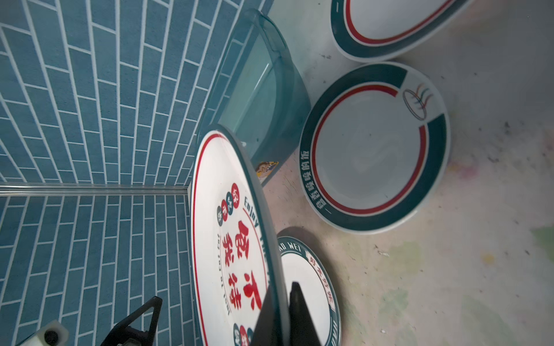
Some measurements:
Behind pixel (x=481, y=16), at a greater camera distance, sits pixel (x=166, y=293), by 59.9 cm.
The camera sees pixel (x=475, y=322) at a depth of 15.9 cm.
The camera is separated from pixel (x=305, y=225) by 31.2 cm.
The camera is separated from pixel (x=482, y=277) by 15.6 cm.
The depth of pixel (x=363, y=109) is 23.8 cm.
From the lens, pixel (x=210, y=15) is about 43.4 cm away.
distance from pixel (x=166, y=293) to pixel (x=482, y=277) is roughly 92.1 cm
